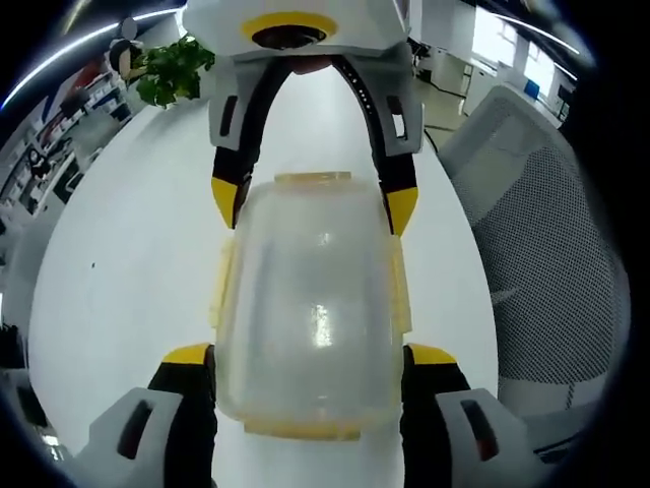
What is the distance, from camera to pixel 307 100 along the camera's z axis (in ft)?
1.314

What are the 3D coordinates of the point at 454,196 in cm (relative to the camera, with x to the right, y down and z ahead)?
(18.4, -6.7, 24.2)

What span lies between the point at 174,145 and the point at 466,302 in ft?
1.930

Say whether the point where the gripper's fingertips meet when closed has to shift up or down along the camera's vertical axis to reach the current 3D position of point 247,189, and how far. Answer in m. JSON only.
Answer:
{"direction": "up", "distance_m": 0.092}

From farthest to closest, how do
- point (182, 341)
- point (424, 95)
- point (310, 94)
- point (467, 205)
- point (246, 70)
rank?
1. point (424, 95)
2. point (310, 94)
3. point (467, 205)
4. point (182, 341)
5. point (246, 70)

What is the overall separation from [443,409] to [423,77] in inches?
157.94

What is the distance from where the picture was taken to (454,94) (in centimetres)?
215.3

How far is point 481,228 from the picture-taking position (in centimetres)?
23.5

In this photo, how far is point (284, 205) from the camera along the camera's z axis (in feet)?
0.583

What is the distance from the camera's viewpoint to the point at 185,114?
1.545 feet

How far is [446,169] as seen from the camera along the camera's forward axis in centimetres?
28.5

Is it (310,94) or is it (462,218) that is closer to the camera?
(462,218)

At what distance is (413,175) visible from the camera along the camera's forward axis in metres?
0.115

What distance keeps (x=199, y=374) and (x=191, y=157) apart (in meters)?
0.388

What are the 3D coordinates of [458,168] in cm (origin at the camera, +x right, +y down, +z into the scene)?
(22.0, -12.2, 26.8)

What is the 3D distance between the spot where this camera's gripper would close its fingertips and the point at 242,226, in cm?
9.9

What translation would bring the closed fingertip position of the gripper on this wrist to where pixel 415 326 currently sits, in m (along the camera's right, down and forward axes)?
(0.091, 0.022, 0.046)

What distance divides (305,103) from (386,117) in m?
0.388

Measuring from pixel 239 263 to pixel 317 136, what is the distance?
0.254 metres

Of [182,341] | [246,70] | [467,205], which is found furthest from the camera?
[467,205]

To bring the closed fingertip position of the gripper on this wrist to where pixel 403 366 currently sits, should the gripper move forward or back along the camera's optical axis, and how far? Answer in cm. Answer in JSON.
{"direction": "back", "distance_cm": 3.8}

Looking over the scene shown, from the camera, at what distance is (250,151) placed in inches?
4.88

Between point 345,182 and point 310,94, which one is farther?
point 310,94

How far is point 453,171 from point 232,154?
0.318 metres

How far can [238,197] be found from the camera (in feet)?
0.468

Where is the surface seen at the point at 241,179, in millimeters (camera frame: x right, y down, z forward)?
(-51, -44, 132)

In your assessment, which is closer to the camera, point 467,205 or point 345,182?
point 345,182
